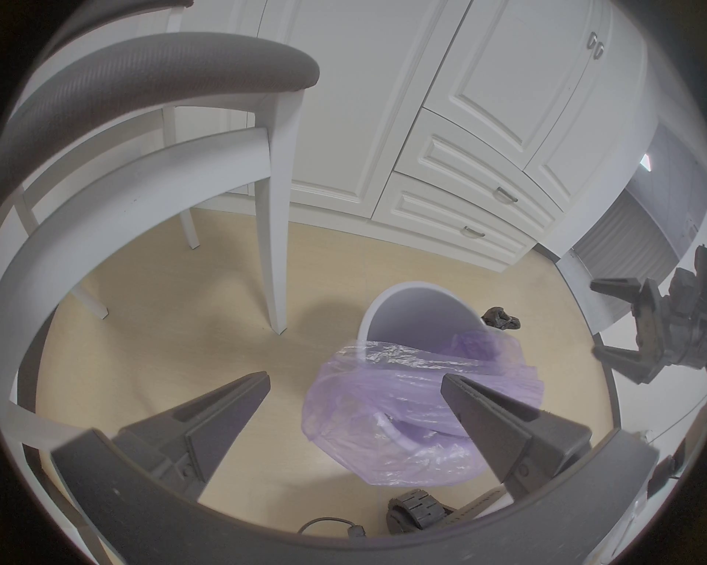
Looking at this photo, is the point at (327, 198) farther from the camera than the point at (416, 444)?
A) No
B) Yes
B
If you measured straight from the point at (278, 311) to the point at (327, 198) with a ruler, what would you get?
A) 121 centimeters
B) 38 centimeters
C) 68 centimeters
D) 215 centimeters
B
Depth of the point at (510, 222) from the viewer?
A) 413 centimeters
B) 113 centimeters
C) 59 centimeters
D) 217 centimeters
C
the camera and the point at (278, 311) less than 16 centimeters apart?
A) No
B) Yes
A
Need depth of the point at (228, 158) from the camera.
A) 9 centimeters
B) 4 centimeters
A
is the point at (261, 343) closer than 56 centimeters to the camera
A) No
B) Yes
B
